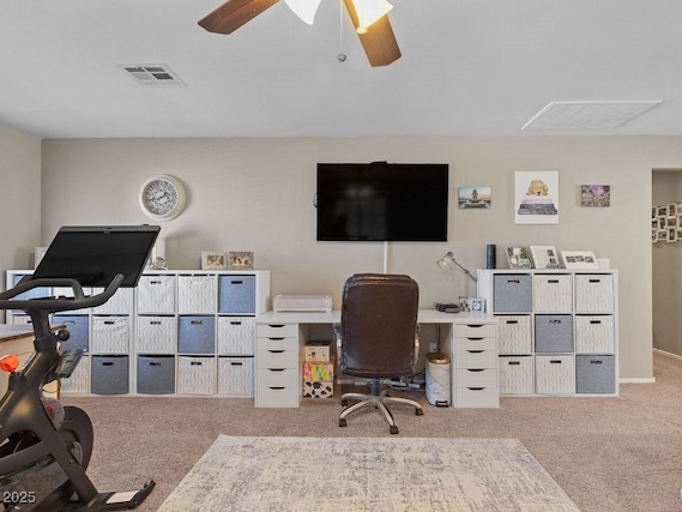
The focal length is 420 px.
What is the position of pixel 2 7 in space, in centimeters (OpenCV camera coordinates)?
(-166, -122, 212)

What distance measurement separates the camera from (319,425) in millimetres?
3079

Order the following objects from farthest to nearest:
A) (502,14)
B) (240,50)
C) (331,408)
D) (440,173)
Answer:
(440,173)
(331,408)
(240,50)
(502,14)

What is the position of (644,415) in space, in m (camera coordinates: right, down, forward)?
(2.34, 1.23, 3.21)

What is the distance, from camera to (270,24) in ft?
7.34

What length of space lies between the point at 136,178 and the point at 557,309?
4199 millimetres

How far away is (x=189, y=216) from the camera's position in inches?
168

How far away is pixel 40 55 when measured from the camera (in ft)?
8.50

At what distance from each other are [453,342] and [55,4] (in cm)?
331

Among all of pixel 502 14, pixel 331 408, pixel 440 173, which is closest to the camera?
pixel 502 14

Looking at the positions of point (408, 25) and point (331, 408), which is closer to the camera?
point (408, 25)

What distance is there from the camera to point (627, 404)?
3441 mm

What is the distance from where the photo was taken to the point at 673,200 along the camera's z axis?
5009mm

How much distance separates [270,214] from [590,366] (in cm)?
326

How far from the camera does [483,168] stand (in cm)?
413

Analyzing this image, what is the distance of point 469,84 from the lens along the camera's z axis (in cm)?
292

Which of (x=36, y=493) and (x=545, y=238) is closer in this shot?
(x=36, y=493)

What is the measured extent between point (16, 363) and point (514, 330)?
3.44 m

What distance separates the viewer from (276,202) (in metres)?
4.22

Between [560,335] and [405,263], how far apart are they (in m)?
1.51

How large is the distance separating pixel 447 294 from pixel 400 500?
9.03 ft

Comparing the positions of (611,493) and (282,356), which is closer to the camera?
(611,493)

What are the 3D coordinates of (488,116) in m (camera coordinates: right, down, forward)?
(1.25, -1.18, 3.56)
